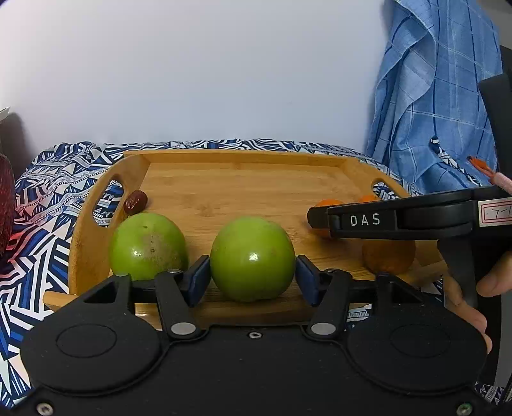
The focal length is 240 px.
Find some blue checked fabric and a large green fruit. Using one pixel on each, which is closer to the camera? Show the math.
Blue checked fabric: pixel (441, 119), depth ≈ 48.3 cm
Large green fruit: pixel (253, 253), depth ≈ 11.9 cm
Compare the depths: 11.9 < 48.3
Answer: large green fruit
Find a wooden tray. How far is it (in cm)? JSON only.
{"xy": [201, 189], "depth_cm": 27.4}
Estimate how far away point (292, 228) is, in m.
0.234
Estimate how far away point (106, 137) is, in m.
0.441
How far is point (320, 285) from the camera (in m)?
0.095
